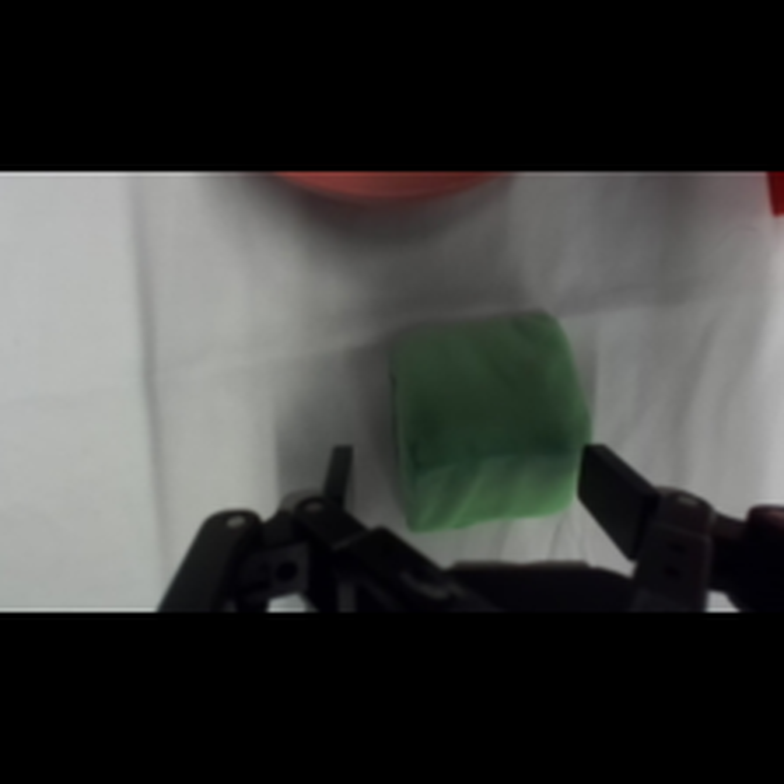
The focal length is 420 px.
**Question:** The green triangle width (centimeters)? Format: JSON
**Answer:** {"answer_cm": 7.5}

